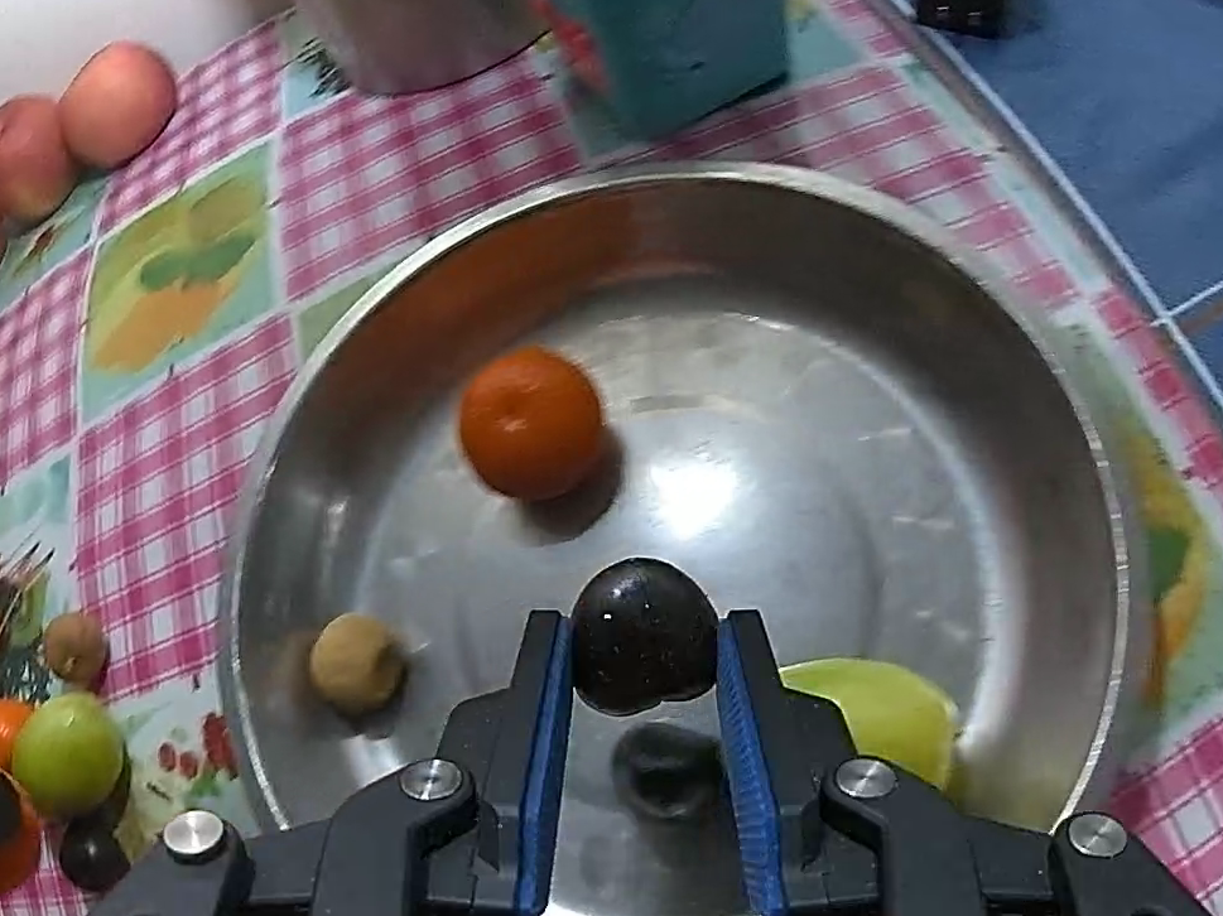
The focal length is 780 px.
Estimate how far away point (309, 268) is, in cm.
27.8
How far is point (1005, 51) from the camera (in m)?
0.254
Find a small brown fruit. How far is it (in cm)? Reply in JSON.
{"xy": [359, 664], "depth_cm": 18.9}
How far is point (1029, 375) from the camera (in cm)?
17.4
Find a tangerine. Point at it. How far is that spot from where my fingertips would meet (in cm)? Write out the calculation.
Where the fingertips would meet: at (642, 649), depth: about 12.9 cm
Tangerine: at (529, 420), depth: about 19.2 cm
Ahead = object depth - fingertip depth = 19.2 - 12.9 = 6.3 cm
Right of the fingertips: about -2.8 cm
Down from the fingertips: about -4.0 cm
Straight-line distance = sqrt(ahead^2 + right^2 + down^2) = sqrt(6.3^2 + (-2.8)^2 + (-4.0)^2) = 8.0 cm
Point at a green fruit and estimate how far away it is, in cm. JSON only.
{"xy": [891, 704], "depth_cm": 14.4}
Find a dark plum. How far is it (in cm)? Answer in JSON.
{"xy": [645, 636], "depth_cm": 11.8}
